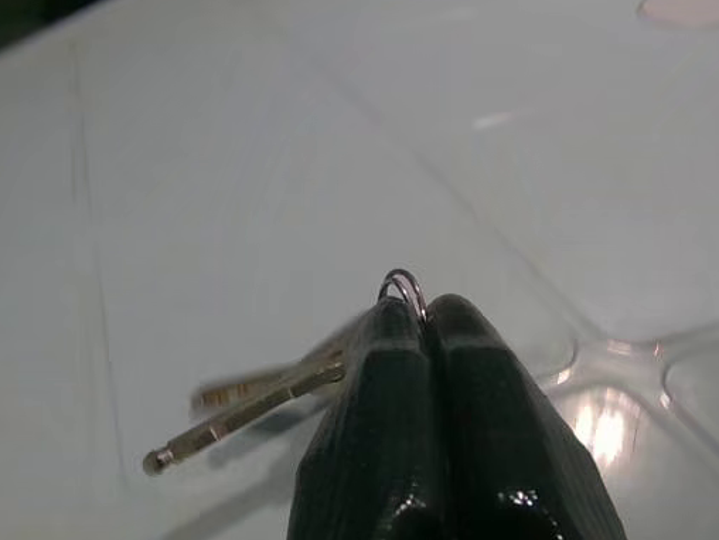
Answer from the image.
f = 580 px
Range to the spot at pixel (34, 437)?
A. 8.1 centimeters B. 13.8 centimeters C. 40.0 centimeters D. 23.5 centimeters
B
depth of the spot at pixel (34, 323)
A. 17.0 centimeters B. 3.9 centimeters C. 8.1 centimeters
A
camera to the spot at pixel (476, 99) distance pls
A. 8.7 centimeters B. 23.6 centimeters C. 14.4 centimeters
B
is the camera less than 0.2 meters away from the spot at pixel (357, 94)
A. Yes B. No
B
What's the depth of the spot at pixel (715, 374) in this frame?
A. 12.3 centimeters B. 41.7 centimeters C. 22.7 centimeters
A
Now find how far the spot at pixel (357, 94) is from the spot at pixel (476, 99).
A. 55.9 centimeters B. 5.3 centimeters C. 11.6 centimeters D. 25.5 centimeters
B
